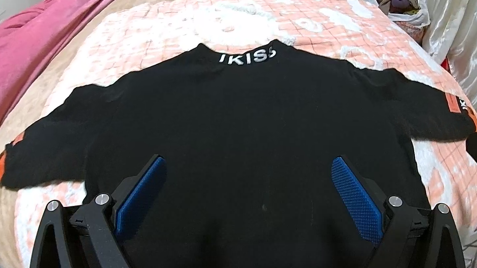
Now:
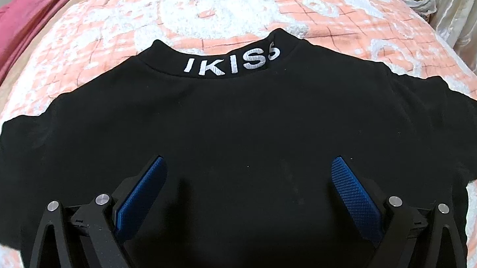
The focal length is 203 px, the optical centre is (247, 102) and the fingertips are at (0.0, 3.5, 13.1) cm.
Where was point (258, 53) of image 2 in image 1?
[262, 52]
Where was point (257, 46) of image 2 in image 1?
[262, 48]
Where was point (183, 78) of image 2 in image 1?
[219, 64]
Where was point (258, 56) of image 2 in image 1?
[263, 54]
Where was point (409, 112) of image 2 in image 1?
[369, 98]
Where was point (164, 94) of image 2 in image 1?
[208, 72]
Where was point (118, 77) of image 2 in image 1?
[177, 63]
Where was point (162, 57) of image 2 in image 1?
[205, 53]
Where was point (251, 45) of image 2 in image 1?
[258, 48]
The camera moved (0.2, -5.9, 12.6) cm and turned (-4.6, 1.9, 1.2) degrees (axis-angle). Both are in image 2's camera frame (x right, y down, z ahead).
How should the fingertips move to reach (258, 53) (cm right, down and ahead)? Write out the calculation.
Match in image 1: (262, 52)
Lens distortion: small
Without the rotation = (262, 52) rotated by (4.6, -1.9, -1.2) degrees = (254, 34)
Disparity in y = 34 - 53 = -19 px
Pixels from centre = 34 - 102 = -68 px
Depth = (focal length * move down - pixels from centre * move ahead) / disparity = (203 * (-5.9) - (-68) * 12.6) / (-19) = (-1197.7 - (-856.8)) / (-19) = -340.9 / (-19) = 17.9 cm
Right of the camera = (x - centre x) * depth / focal length = (258 - 247) * 17.9 / 203 = 1.0 cm
Down from the camera = (y - centre y) * depth / focal length = (53 - 102) * 17.9 / 203 = -4.3 cm
From the fingertips = (right, down, depth) - fingertips = (1.0, -4.3, 17.9) - (0.0, 3.5, 13.1) = (1.0, -7.8, 4.8) cm
Between the fingers? no
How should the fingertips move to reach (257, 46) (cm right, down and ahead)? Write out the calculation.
Match in image 1: (262, 48)
Lens distortion: small
Without the rotation = (262, 48) rotated by (4.6, -1.9, -1.2) degrees = (254, 30)
Disparity in y = 30 - 46 = -16 px
Pixels from centre = 30 - 102 = -72 px
Depth = (focal length * move down - pixels from centre * move ahead) / disparity = (203 * (-5.9) - (-72) * 12.6) / (-16) = (-1197.7 - (-907.2)) / (-16) = -290.5 / (-16) = 18.2 cm
Right of the camera: about 0.9 cm
Down from the camera: about -5.2 cm
From the fingertips = (right, down, depth) - fingertips = (0.9, -5.2, 18.2) - (0.0, 3.5, 13.1) = (0.9, -8.7, 5.1) cm
Between the fingers? no
